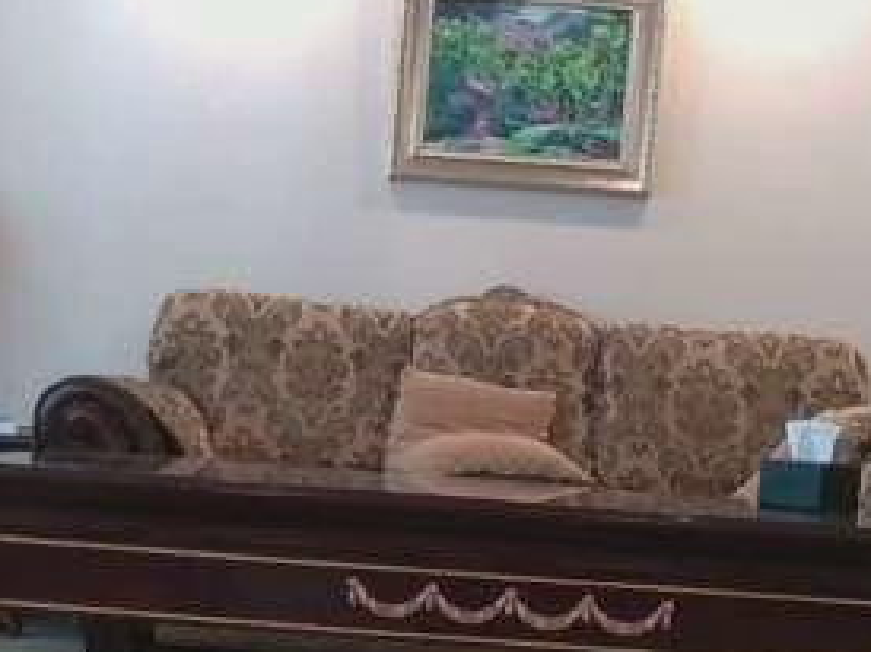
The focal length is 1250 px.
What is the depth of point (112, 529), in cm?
176.0
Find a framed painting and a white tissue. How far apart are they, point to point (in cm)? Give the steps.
Framed painting: pixel (526, 84), depth ≈ 381.3 cm
White tissue: pixel (809, 440), depth ≈ 208.6 cm
Gap in the image plane ≈ 121.3 cm
Depth gap = 381.3 − 208.6 = 172.7 cm
Straight-line distance = √(gap in the image plane² + depth gap²) = √(121.3² + 172.7²) = 211.0 cm
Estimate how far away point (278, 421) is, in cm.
355.2
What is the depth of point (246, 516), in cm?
174.7
